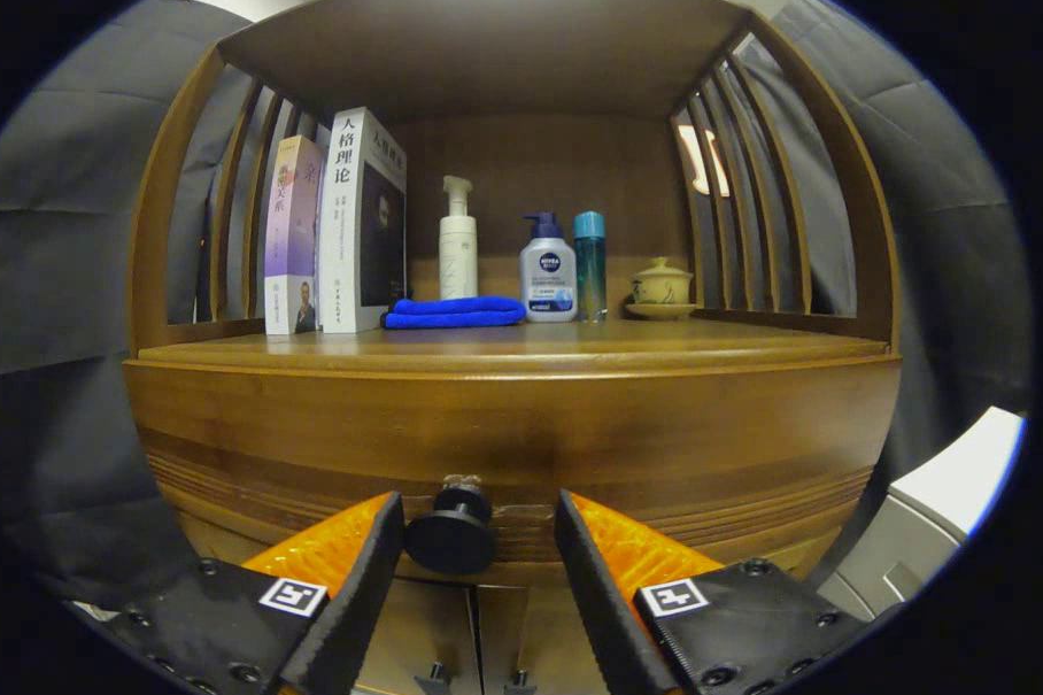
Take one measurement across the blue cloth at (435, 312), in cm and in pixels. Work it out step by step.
Actual size ≈ 13.0 cm
Edge pixels: (386, 314), (524, 310)
Size in the image = √((524 - 386)² + (314 - 310)²) = 138 px
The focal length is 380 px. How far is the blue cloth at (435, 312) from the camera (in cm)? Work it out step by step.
Depth = focal length · actual size / size in the image = 380 · 13.0 / 138 = 35.8 cm
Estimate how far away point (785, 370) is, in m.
0.147
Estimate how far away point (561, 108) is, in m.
0.444
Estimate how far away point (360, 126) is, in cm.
29.3
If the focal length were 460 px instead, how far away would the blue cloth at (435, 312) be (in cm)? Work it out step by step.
Depth = focal length · actual size / size in the image = 460 · 13.0 / 138 = 43.3 cm
